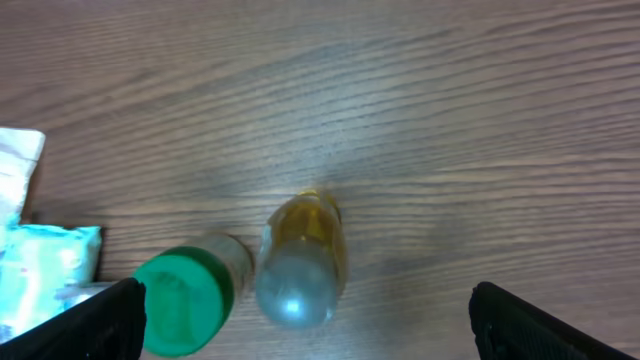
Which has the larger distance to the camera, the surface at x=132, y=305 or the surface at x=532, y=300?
The surface at x=532, y=300.
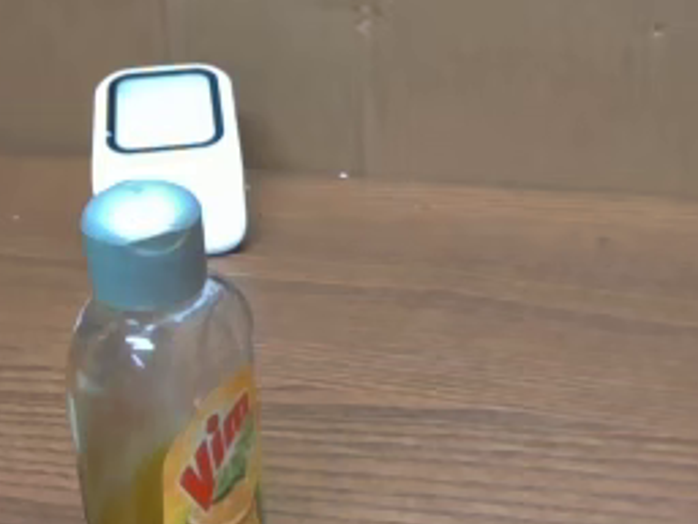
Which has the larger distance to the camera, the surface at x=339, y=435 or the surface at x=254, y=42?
The surface at x=254, y=42.
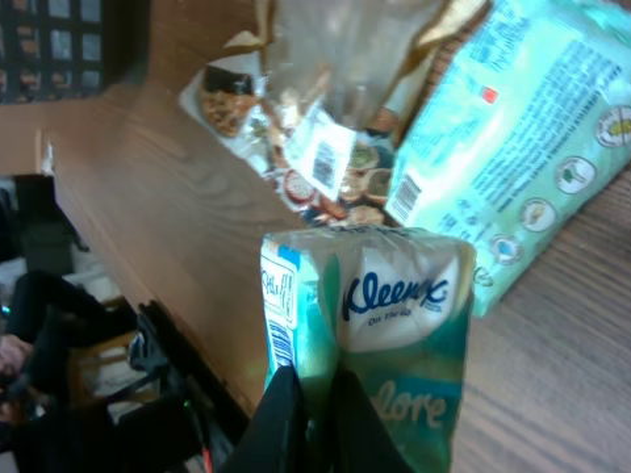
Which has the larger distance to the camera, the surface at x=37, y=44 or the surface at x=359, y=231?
The surface at x=37, y=44.
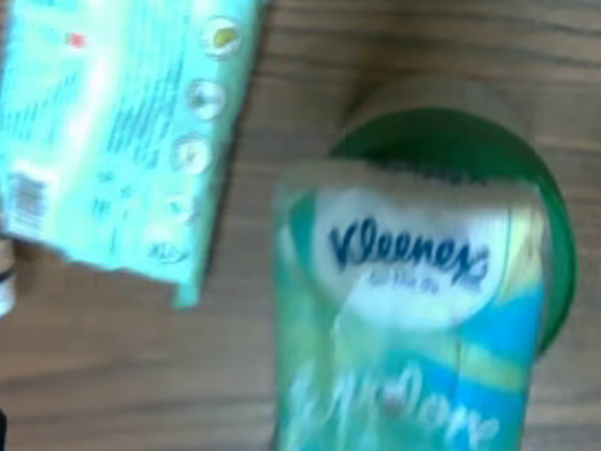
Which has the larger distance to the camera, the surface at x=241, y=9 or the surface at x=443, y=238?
The surface at x=241, y=9.
